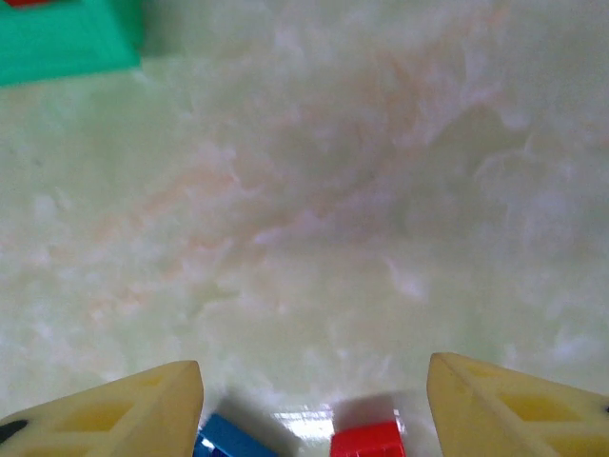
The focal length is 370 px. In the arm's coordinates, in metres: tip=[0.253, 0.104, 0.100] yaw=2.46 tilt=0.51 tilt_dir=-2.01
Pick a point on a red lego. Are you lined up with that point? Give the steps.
Red lego: pixel (370, 440)
Going straight down, the gripper lands at: (337, 314)
Error right in the picture: about 0.013 m
Error up in the picture: about -0.055 m
Picture right, in the arm's axes = (cos(yaw), sin(yaw)) = (cos(2.46), sin(2.46)) = (-0.777, 0.630)
Picture up, in the arm's axes = (-sin(yaw), cos(yaw)) = (-0.630, -0.777)
Move = error right * picture right + error up * picture up = 0.013 * (-0.777, 0.630) + (-0.055) * (-0.630, -0.777) = (0.025, 0.051) m
New position = tip + move = (0.253, 0.104) + (0.025, 0.051) = (0.278, 0.155) m
Distance to move = sqrt(0.025^2 + 0.051^2) = 0.057 m
Lined up (within 0.02 m)? 0.057 >= 0.02, so no
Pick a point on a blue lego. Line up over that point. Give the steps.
Blue lego: pixel (228, 440)
Going straight down, the gripper lands at: (337, 314)
Error right in the picture: about -0.051 m
Error up in the picture: about -0.056 m
Picture right, in the arm's axes = (cos(yaw), sin(yaw)) = (cos(2.46), sin(2.46)) = (-0.777, 0.630)
Picture up, in the arm's axes = (-sin(yaw), cos(yaw)) = (-0.630, -0.777)
Move = error right * picture right + error up * picture up = -0.051 * (-0.777, 0.630) + (-0.056) * (-0.630, -0.777) = (0.075, 0.011) m
New position = tip + move = (0.253, 0.104) + (0.075, 0.011) = (0.328, 0.115) m
Distance to move = sqrt(0.075^2 + 0.011^2) = 0.076 m
Lined up to begin with (within 0.02 m)? 0.076 >= 0.02, so no
